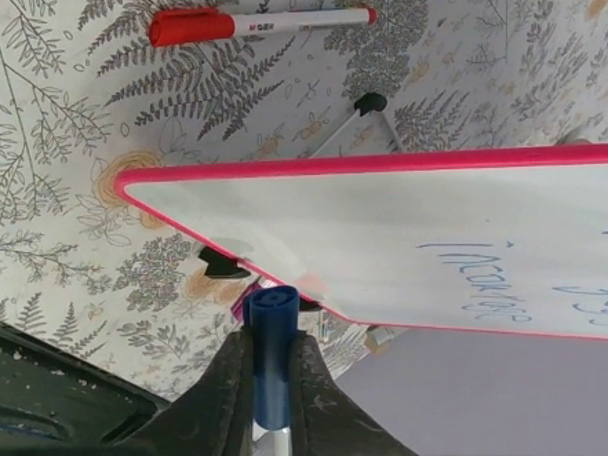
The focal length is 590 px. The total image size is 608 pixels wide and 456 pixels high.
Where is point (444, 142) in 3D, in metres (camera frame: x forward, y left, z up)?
(0.544, -0.126, 0.076)

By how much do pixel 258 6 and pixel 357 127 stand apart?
6.06 inches

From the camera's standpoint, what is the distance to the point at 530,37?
0.504 metres

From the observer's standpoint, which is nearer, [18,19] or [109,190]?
[18,19]

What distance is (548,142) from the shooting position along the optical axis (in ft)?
2.345

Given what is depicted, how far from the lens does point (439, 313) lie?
520 mm

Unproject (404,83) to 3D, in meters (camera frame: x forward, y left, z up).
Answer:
(0.434, -0.071, 0.103)

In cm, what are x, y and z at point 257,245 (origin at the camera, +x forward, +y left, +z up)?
(37.1, 3.0, -1.2)

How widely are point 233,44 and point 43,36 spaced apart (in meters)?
0.099

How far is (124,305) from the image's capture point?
41.3 cm

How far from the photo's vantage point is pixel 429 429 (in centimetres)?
89.1

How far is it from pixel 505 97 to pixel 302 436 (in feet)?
1.737

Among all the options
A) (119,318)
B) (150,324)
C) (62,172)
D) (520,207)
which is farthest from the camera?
(150,324)

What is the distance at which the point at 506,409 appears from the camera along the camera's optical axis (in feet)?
2.887

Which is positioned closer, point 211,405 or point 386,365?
point 211,405

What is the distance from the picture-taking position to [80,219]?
32.6 cm

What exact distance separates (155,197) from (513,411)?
0.755 m

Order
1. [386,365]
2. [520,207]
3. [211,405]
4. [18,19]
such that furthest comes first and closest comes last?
1. [386,365]
2. [520,207]
3. [18,19]
4. [211,405]

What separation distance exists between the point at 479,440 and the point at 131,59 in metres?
0.789

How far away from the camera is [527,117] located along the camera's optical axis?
624mm

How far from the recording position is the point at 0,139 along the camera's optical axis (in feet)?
0.857

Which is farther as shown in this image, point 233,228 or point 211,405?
point 233,228

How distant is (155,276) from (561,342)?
0.711m
